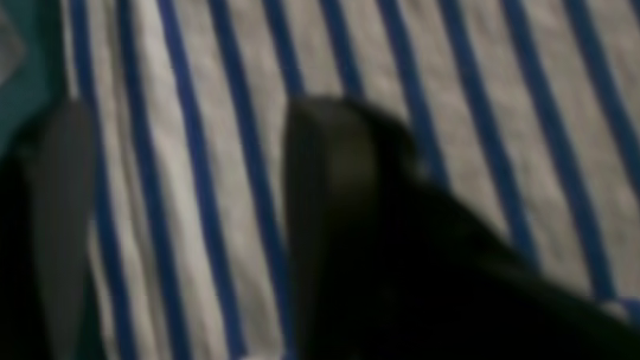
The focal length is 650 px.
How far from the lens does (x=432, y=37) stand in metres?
0.208

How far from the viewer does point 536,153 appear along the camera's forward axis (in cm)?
20.0

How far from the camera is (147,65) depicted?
0.655ft

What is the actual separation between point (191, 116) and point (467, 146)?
0.083m

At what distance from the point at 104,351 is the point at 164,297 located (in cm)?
2.6

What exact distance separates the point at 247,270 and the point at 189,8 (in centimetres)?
8.8

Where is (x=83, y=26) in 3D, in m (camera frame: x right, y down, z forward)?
(-0.078, -0.051, 0.204)

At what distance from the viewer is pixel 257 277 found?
7.48 inches

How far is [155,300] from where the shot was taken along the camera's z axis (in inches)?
7.27

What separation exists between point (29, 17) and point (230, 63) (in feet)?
0.243

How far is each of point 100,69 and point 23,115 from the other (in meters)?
0.032

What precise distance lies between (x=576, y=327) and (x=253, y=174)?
0.139 m

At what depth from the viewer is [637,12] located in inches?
8.25

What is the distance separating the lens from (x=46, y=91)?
0.206 metres

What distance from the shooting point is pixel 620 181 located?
0.199 m

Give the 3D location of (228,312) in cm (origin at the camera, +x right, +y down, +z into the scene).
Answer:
(-2.7, 3.9, 18.6)

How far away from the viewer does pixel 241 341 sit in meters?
0.185

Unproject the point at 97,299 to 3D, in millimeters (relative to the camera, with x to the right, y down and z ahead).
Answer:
(-69, 37, 189)
